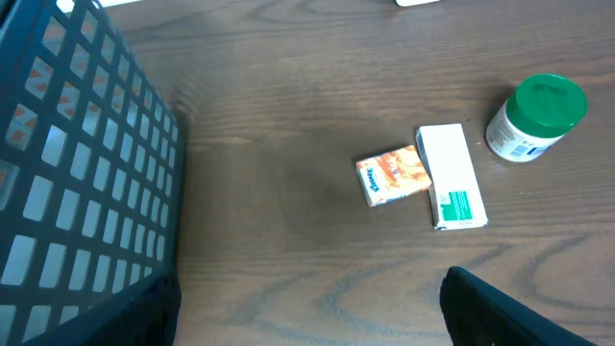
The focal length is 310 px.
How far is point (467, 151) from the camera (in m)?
0.36
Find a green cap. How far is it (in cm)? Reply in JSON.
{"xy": [548, 106], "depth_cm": 31.1}
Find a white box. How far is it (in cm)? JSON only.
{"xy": [457, 208], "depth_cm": 34.1}
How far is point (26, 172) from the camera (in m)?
0.18
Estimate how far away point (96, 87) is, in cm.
24.3
